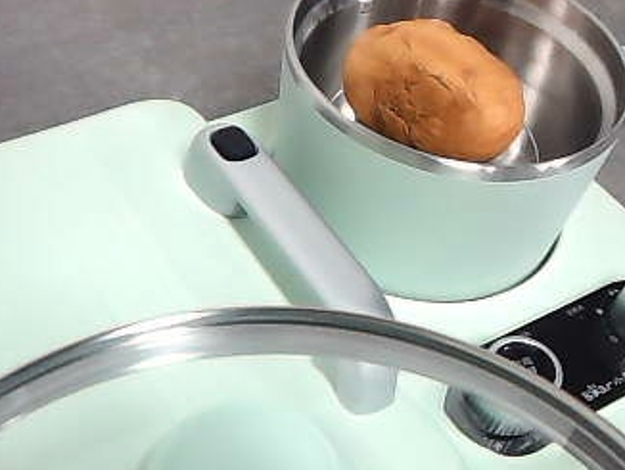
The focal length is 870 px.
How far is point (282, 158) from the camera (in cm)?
41.9
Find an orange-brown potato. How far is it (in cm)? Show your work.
Location: (434, 87)
Opposite edges: (345, 56), (525, 116)
Size in the image = sqrt((525 - 345)^2 + (116 - 56)^2) = 190 px
Real size ≈ 8.6 cm
Depth = focal length * real size / size in the image = 870 * 8.6 / 190 = 39.4 cm
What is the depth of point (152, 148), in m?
0.417
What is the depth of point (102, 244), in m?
0.377
